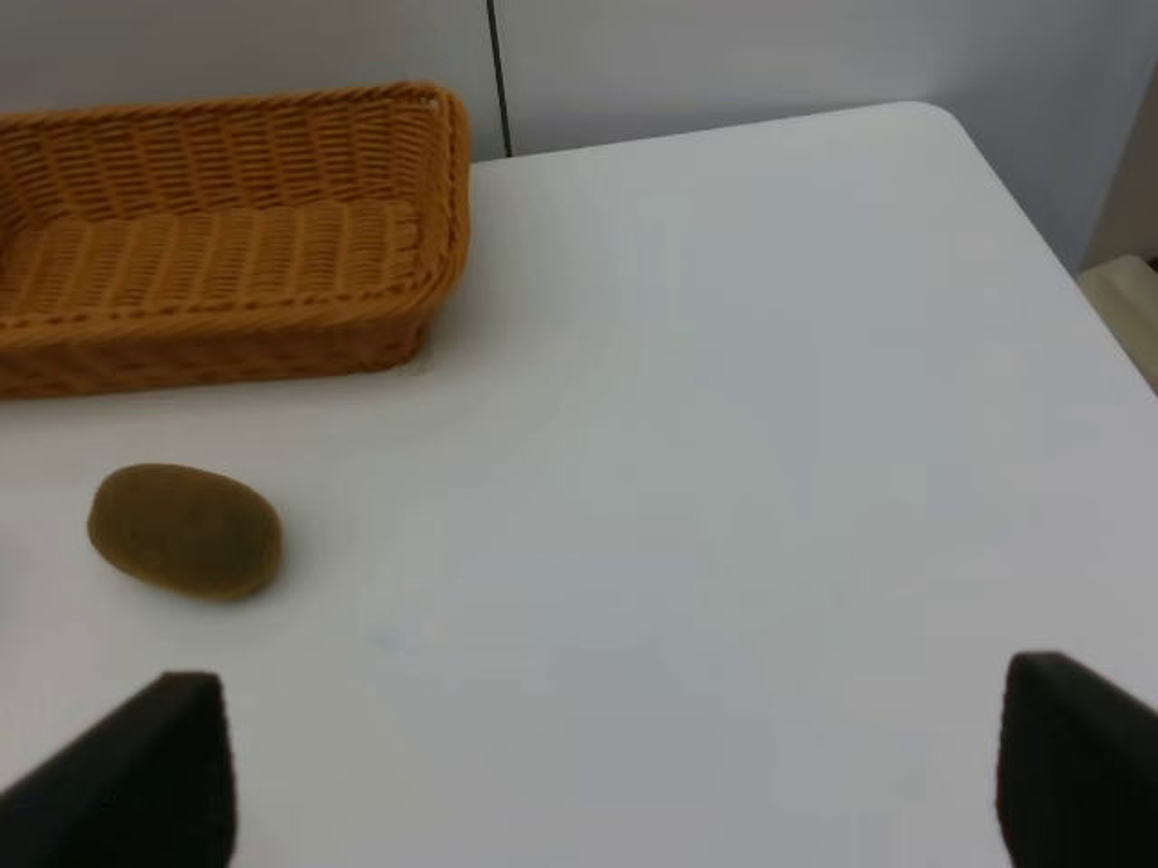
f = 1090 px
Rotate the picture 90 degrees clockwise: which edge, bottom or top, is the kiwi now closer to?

top

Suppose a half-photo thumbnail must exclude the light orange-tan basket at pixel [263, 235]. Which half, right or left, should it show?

right

